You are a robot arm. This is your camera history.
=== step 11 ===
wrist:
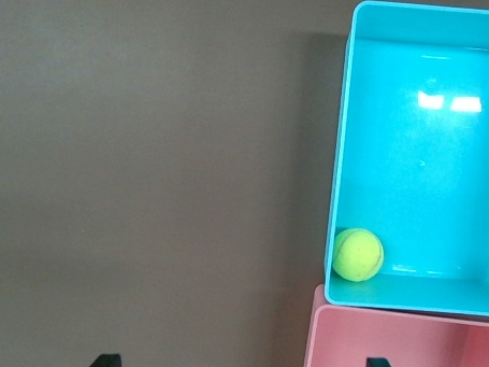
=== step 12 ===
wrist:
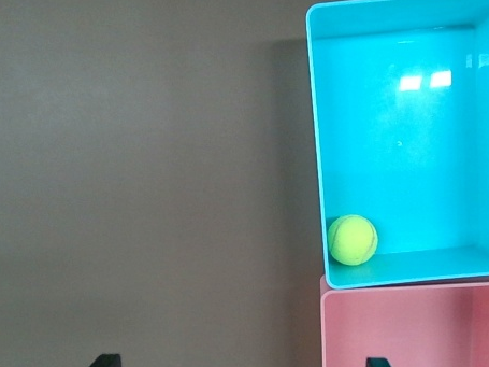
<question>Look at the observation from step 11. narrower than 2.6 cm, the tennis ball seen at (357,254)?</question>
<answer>no</answer>
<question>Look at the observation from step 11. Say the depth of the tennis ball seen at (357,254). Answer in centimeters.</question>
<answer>~50.3 cm</answer>
